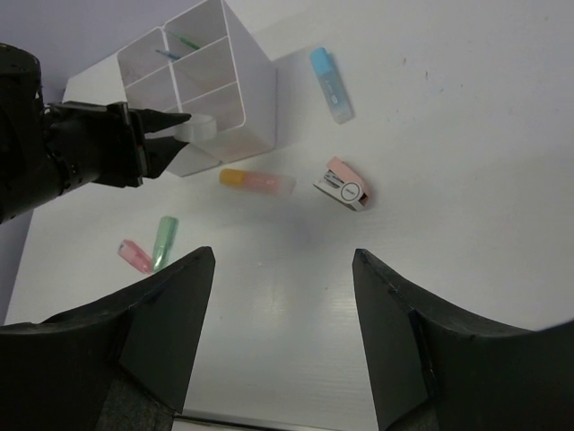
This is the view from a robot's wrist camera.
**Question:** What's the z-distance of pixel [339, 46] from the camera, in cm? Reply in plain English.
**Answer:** Seen from the camera, pixel [339, 46] lies at a depth of 47.5cm.

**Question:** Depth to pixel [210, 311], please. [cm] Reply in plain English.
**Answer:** Along the camera's viewing axis, pixel [210, 311] is 45.1cm out.

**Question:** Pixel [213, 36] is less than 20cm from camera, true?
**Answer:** No

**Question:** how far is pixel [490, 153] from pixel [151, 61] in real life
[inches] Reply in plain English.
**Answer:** The straight-line distance between pixel [151, 61] and pixel [490, 153] is 18.1in.

